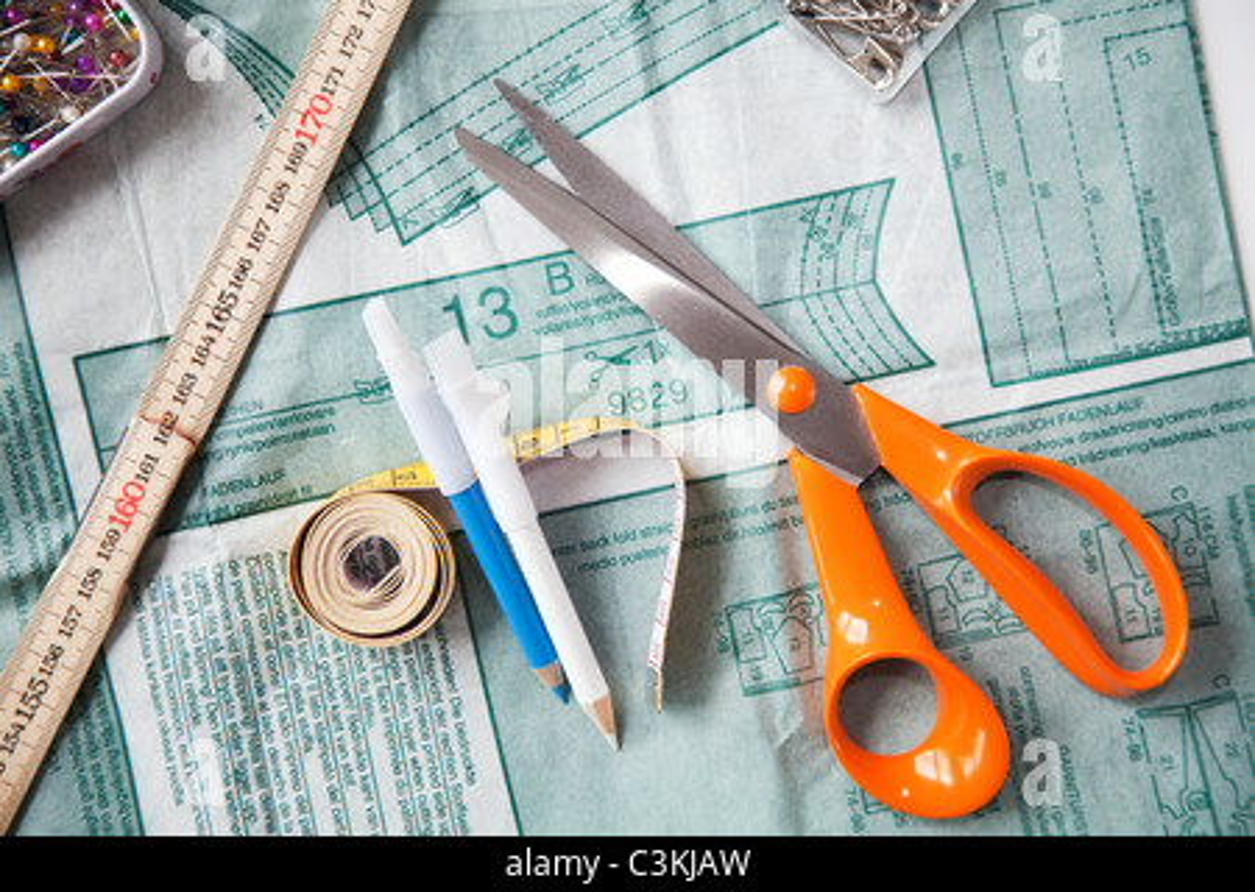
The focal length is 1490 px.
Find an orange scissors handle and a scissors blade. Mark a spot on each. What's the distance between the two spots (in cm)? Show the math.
Orange scissors handle: pixel (896, 634), depth ~ 34.5 cm
Scissors blade: pixel (695, 319), depth ~ 34.9 cm
Offset across the image ~ 8.7 cm
Depth offset = 34.9 - 34.5 = 0.4 cm
Straight-line distance = sqrt(offset across the image**2 + depth offset**2) = sqrt(8.7**2 + 0.4**2) = 8.7 cm
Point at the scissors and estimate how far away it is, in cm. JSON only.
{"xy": [835, 478], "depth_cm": 35.1}
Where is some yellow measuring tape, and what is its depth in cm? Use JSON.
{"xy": [411, 550], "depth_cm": 34.8}
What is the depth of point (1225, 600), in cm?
36.7
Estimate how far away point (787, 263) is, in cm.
36.9
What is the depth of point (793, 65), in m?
0.370
